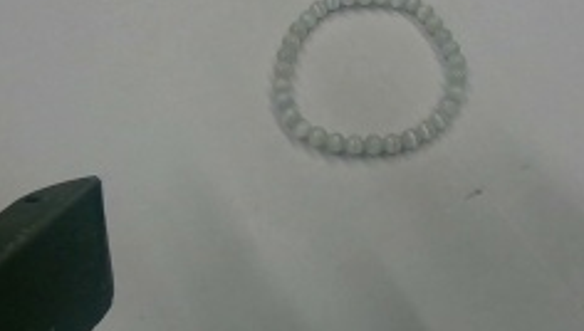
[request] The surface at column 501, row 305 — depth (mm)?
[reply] 142
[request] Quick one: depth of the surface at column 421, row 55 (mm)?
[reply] 178
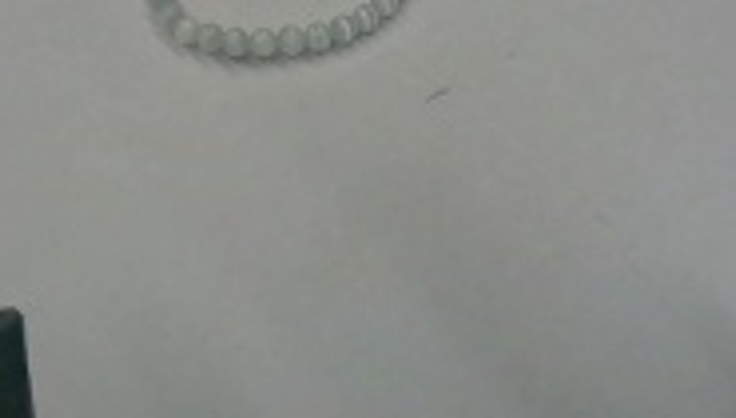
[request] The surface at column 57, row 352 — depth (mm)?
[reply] 152
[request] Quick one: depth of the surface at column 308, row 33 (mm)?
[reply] 189
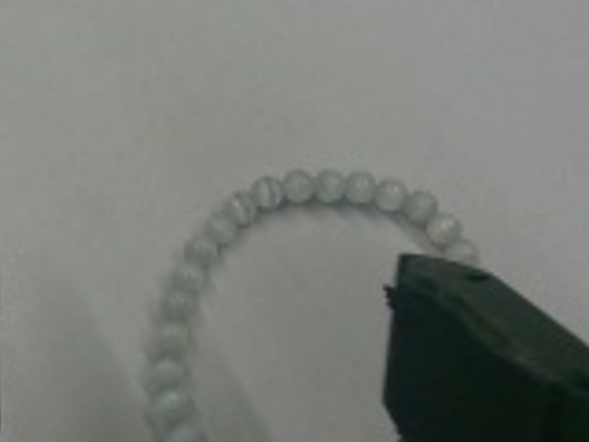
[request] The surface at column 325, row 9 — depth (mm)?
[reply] 176
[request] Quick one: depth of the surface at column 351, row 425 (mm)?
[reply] 135
